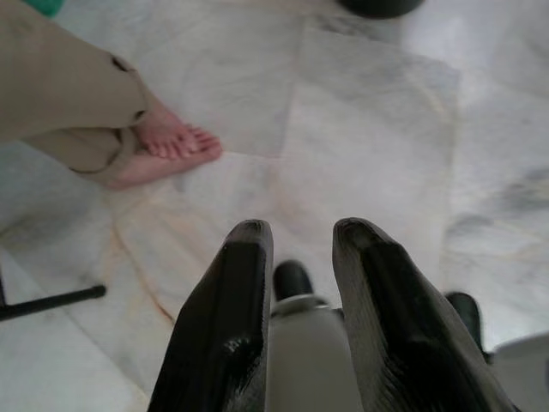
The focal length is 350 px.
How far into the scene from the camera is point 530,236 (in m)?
0.638

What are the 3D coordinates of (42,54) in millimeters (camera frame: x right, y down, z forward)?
(-231, -151, 338)

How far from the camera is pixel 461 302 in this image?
23.01 inches

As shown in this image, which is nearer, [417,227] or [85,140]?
[85,140]

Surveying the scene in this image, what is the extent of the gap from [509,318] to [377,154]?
37.5 centimetres

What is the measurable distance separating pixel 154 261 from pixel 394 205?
1.545ft

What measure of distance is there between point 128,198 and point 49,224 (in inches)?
7.69

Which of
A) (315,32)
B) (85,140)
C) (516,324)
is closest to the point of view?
(85,140)

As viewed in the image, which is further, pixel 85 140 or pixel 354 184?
pixel 354 184

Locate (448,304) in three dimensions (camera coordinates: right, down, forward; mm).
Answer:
(33, 18, 68)

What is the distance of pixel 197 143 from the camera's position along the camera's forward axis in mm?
682

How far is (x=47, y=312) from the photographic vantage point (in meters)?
0.691

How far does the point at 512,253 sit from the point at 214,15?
779 millimetres

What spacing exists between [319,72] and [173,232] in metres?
0.431

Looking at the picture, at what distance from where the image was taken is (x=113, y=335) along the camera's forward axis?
2.192ft

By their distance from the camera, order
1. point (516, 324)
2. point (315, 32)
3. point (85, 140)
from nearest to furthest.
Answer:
point (85, 140)
point (516, 324)
point (315, 32)

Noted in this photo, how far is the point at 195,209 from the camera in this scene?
684 millimetres

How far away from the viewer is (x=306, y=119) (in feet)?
2.266

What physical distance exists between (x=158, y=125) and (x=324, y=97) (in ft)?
1.062

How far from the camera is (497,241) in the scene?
0.640m

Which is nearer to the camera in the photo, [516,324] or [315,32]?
[516,324]

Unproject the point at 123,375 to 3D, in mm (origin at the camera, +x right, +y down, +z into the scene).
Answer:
(-292, 313, 658)

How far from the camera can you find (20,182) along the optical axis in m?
0.785
